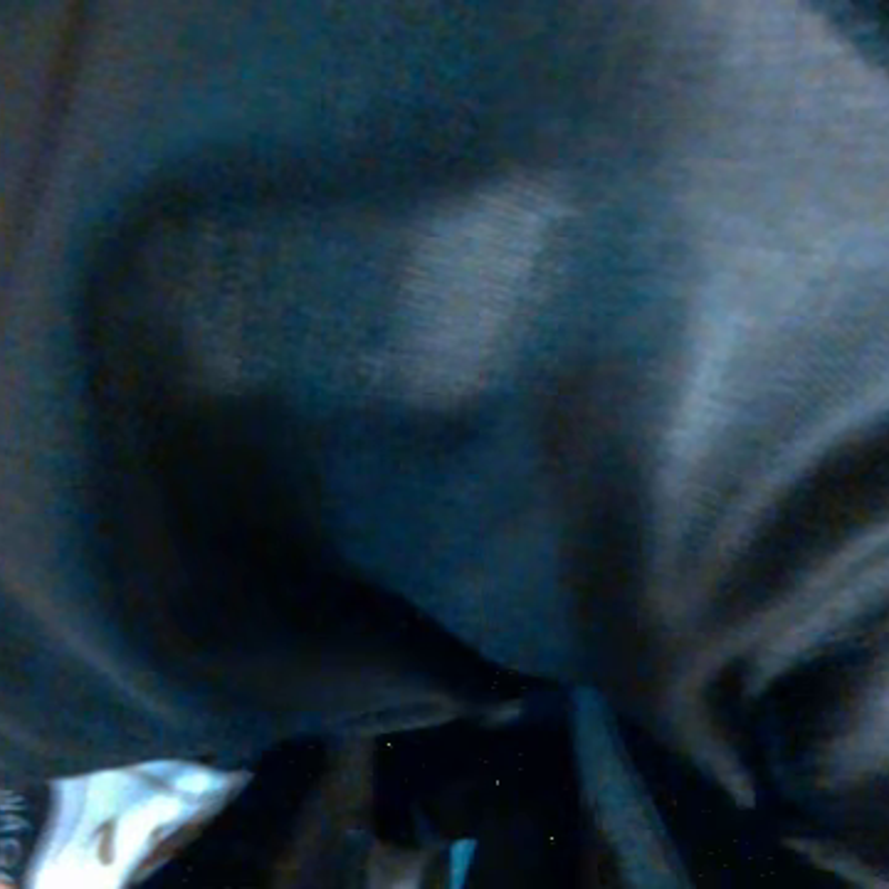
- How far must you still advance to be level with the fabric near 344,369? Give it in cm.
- around 1.8 cm
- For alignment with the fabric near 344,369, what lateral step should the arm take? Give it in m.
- left by 0.015 m
